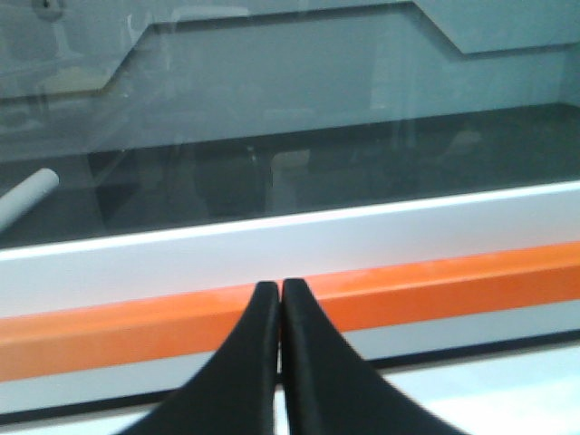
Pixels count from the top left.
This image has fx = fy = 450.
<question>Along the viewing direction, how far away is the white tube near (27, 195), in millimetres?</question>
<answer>roughly 669 mm</answer>
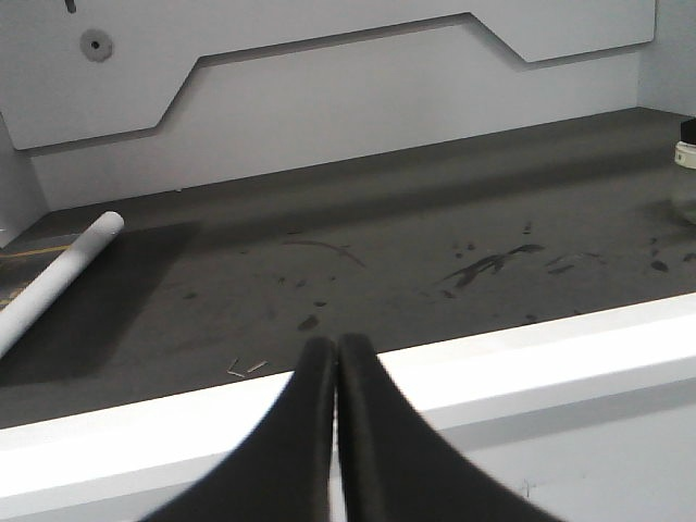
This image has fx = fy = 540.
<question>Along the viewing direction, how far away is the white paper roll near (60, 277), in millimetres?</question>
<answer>roughly 637 mm</answer>
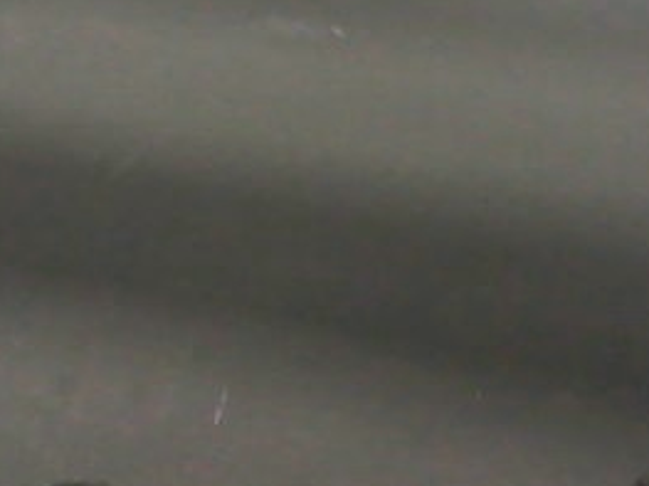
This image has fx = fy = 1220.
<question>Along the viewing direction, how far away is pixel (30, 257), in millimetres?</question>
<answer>roughly 351 mm</answer>
